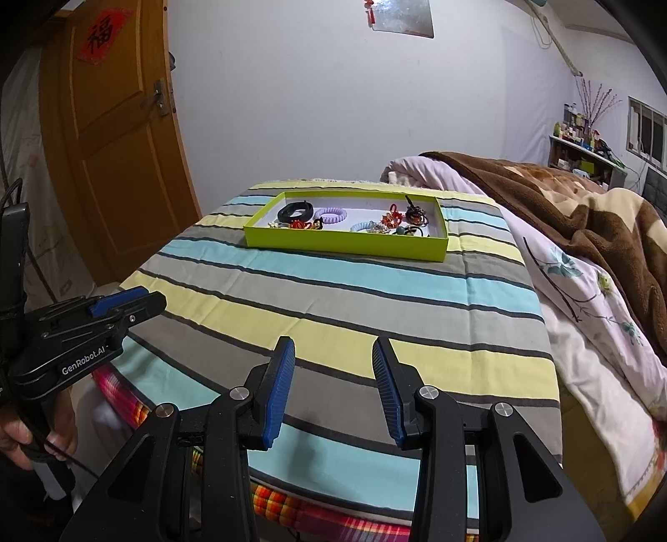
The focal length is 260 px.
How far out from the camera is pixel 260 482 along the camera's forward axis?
0.12 m

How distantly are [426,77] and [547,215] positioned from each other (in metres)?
1.17

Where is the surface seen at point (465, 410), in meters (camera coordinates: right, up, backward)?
(0.046, -0.045, -0.071)

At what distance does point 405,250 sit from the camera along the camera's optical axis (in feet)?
0.99

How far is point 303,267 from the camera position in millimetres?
316

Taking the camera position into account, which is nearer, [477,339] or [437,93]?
[477,339]

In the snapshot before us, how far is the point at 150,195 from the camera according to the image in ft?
3.12

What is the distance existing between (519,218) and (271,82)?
4.171 feet

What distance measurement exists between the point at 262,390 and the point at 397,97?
5.103 feet

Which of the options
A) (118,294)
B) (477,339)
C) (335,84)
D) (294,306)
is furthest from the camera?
(335,84)

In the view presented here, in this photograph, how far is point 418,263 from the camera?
301 millimetres

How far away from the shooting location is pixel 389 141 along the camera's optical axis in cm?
130.7

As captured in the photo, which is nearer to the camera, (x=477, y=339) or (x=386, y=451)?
(x=386, y=451)

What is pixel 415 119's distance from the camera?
123.7 cm

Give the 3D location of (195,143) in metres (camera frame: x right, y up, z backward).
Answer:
(-0.755, 0.755, -1.127)

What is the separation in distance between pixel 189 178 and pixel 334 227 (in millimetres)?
927

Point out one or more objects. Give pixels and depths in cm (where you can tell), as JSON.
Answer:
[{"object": "lilac coil hair tie", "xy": [330, 215]}, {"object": "lime-green tray", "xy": [342, 246], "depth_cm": 32.3}, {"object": "pale blue ring", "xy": [362, 226]}, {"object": "wooden door", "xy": [117, 167]}, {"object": "black band", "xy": [295, 211]}]

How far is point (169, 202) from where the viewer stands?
3.246 feet
